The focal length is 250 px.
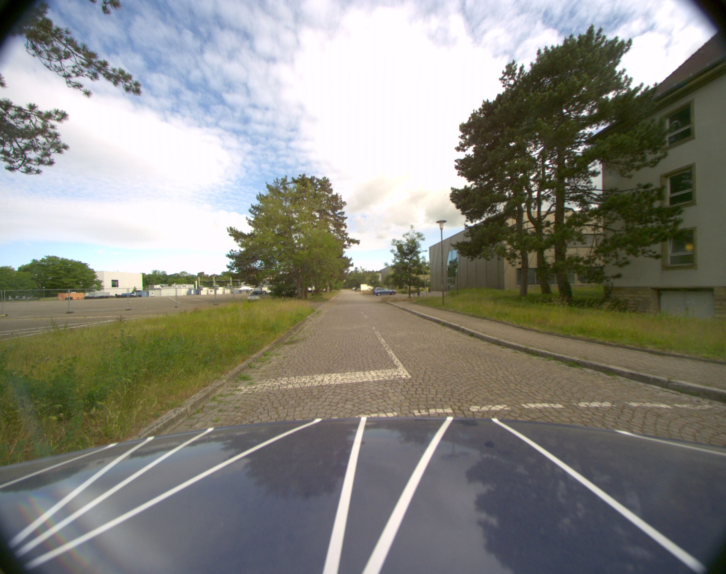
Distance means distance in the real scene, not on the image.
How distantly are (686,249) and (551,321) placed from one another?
15.6 metres

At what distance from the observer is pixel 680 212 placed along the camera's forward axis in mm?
14361

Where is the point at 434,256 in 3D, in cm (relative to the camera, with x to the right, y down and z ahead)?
(1508, -722, 5495)

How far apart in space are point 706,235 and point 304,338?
69.1ft

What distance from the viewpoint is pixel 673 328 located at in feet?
21.8

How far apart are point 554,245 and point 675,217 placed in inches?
216

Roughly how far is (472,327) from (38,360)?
11.6 metres

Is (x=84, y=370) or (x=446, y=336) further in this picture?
(x=446, y=336)

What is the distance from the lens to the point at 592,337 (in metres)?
6.71

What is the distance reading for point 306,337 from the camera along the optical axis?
9.16 meters

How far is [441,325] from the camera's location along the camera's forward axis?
1090cm

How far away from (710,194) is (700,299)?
5507mm

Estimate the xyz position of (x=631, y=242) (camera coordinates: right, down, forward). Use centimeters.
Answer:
(1271, -224, 1213)

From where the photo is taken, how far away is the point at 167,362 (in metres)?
3.74

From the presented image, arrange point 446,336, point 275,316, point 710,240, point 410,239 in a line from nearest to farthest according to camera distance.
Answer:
1. point 446,336
2. point 275,316
3. point 710,240
4. point 410,239

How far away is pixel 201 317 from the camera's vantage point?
1143 cm

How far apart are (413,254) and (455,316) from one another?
584 inches

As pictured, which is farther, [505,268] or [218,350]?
[505,268]

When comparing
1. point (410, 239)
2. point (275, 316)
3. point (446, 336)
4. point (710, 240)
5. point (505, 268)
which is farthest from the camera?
point (505, 268)

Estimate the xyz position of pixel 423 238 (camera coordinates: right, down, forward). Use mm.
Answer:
(6318, -5501, 27424)

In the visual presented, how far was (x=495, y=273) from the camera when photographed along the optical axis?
3262cm

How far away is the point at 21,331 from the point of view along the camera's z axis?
10.6m

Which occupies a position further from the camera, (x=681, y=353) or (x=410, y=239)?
(x=410, y=239)
